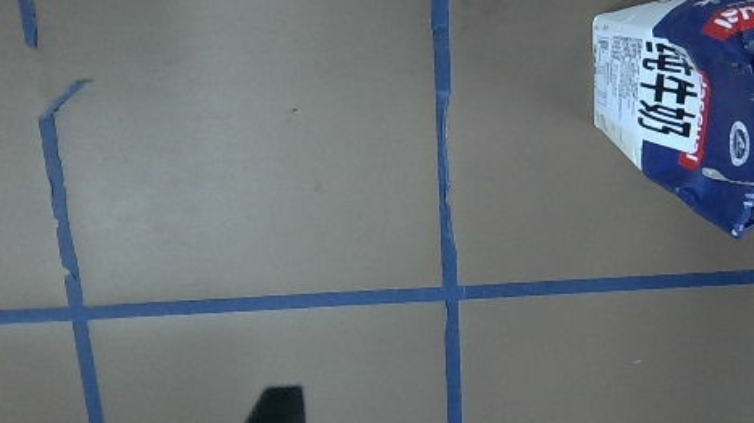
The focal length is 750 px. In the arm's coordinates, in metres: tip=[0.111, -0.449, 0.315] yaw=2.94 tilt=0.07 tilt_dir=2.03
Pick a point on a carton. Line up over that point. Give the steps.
Carton: pixel (699, 102)
Where the gripper would land: (470, 134)
Gap right in the image ≈ 0.096 m
Gap up in the image ≈ 0.038 m
Image right, in the arm's axes = (cos(yaw), sin(yaw)) = (cos(2.94), sin(2.94)) = (-0.980, 0.200)
Image up, in the arm's axes = (-sin(yaw), cos(yaw)) = (-0.200, -0.980)
Move = gap right × image right + gap up × image up = 0.096 × (-0.980, 0.200) + 0.038 × (-0.200, -0.980) = (-0.102, -0.018) m
Goal = tip + move = (0.111, -0.449) + (-0.102, -0.018) = (0.009, -0.467) m
Length of the move = √((-0.102)² + (-0.018)²) = 0.104 m
Already lined up (within 0.02 m)? 0.104 ≥ 0.02, so no
